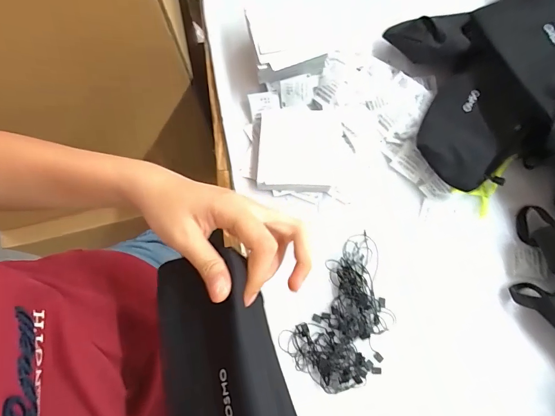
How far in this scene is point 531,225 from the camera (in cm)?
40.4

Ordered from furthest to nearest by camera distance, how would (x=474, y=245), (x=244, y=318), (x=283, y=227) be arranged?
(x=474, y=245), (x=283, y=227), (x=244, y=318)

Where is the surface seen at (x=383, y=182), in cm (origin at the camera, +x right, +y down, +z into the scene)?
(13.4, -3.2, 43.8)

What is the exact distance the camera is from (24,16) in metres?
0.383

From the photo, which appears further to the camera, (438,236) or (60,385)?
(438,236)

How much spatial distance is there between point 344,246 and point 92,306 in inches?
10.33

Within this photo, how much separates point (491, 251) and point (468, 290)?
55 mm

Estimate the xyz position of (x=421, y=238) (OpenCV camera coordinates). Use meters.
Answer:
(0.173, 0.036, 0.417)

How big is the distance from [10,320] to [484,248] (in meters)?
0.452

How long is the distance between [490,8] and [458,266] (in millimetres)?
326

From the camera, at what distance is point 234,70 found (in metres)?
0.506

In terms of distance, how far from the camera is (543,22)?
39.2cm

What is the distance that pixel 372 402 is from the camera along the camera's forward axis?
35.6 cm

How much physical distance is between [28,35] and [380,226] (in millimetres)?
470

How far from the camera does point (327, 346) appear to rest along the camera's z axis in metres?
0.366

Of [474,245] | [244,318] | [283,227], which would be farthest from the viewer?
[474,245]

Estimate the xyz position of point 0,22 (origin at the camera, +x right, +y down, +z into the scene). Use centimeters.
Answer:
(-30.8, -20.7, 38.8)

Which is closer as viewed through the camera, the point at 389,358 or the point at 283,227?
the point at 283,227

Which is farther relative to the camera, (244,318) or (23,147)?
(23,147)

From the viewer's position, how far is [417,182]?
439mm

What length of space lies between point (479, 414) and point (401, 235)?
0.665ft

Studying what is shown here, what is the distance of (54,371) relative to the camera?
25.4cm

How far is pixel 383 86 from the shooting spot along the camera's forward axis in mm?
466
